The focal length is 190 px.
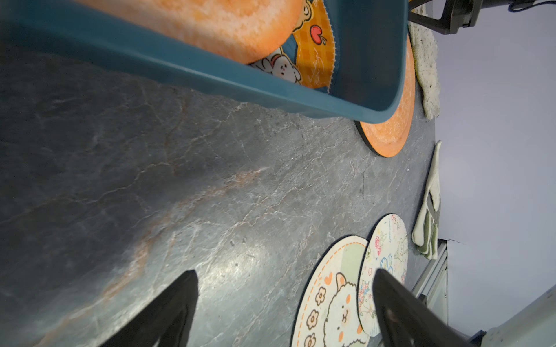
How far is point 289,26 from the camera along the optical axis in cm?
13.6

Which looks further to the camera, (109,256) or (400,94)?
(400,94)

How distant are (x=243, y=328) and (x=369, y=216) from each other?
0.20 metres

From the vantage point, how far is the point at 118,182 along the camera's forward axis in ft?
0.34

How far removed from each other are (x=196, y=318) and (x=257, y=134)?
0.13m

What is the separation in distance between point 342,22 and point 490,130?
1.514 feet

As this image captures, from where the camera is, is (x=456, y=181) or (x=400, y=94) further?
(x=456, y=181)

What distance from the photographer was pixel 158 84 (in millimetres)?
115

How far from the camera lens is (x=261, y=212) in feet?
0.53

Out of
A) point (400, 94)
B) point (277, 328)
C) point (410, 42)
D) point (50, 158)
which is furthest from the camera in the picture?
point (410, 42)

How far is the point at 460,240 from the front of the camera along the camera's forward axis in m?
0.53

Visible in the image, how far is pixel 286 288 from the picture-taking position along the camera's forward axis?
0.598 ft

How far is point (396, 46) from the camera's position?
15.9cm

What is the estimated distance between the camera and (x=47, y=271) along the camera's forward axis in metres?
0.09

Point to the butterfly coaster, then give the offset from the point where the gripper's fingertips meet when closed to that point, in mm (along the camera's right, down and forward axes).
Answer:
(388, 240), offset (175, 53, 215)

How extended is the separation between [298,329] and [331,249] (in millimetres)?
80

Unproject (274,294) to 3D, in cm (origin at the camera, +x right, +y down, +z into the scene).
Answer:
(-0.4, 10.3, 17.3)

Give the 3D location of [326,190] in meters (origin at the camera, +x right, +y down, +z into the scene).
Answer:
(0.053, 0.020, 0.215)
